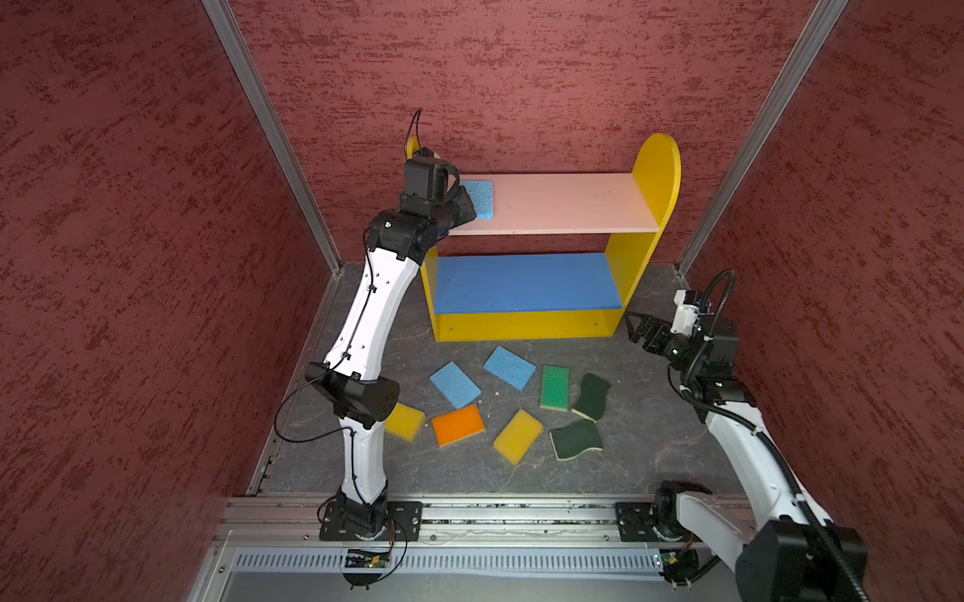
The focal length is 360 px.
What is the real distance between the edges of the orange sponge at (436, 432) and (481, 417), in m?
0.115
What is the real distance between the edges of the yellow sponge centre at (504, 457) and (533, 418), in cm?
11.0
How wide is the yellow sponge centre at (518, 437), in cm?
8.4
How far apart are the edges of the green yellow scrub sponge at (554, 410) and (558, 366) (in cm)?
11.5
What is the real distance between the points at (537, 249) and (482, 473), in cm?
71.1
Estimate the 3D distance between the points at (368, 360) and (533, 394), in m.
0.552
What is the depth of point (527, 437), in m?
0.862
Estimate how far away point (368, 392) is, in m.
0.484
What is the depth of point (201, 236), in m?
0.702
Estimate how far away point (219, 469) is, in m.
0.755
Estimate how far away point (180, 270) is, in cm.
65.4
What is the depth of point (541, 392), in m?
0.935
